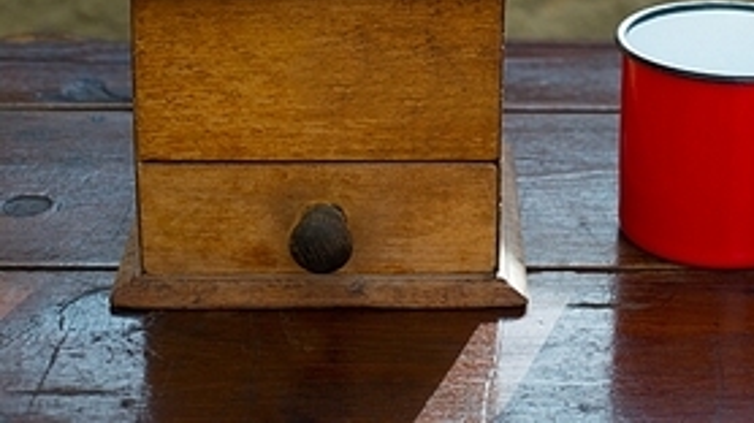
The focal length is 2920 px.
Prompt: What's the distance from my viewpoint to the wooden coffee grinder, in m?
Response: 0.917 m

